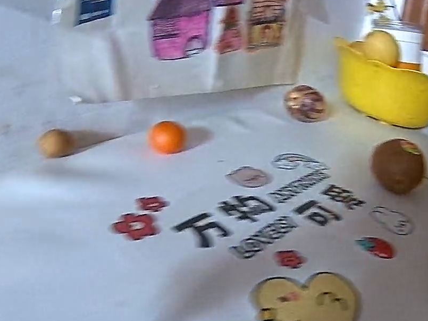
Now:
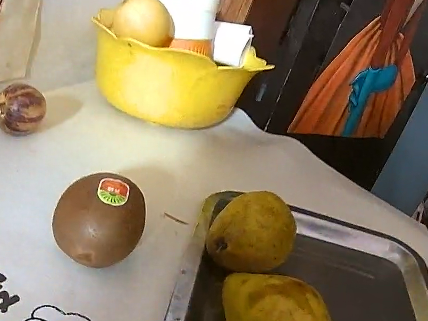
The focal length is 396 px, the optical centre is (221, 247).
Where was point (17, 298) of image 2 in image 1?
[362, 201]
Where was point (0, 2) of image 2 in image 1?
[283, 27]
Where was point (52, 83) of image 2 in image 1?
hidden
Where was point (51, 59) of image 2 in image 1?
[306, 72]
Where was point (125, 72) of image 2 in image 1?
[370, 84]
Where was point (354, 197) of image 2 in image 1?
out of view
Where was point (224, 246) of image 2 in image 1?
out of view
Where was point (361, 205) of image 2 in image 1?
out of view
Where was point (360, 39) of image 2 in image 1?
out of view
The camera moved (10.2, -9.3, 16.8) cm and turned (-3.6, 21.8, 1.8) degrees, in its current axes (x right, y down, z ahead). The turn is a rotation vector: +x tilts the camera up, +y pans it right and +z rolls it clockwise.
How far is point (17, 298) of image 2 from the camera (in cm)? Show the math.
In image 1: (362, 201)
Lens distortion: too large to triangulate
Depth ≈ 19.4 cm
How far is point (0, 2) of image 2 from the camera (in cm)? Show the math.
In image 1: (283, 27)
Lens distortion: too large to triangulate
Depth ≈ 26.9 cm
